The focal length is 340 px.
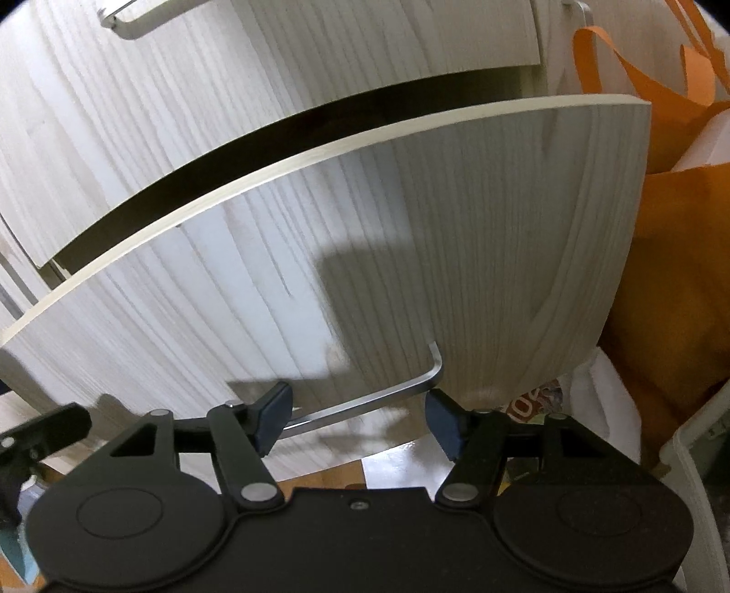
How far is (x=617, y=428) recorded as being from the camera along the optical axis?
0.229 meters

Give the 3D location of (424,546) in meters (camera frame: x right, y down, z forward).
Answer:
(0.010, 0.036, 0.043)

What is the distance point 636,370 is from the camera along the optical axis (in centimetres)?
27.0

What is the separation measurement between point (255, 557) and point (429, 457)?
0.267 metres

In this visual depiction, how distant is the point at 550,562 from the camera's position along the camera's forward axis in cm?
3.4

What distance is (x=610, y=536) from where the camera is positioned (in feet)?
0.115

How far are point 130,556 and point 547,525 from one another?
0.220 feet

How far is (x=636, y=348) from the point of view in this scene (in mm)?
264

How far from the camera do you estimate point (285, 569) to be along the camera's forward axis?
3.7 centimetres

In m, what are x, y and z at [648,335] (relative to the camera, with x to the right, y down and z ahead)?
(0.279, 0.019, 0.238)

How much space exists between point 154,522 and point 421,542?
1.75 inches

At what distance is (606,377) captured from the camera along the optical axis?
26.1cm

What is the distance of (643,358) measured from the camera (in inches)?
10.03

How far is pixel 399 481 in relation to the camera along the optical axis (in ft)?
0.886

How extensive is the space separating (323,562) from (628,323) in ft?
1.184

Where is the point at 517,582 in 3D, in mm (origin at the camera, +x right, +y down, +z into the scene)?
(22, 38, 33)
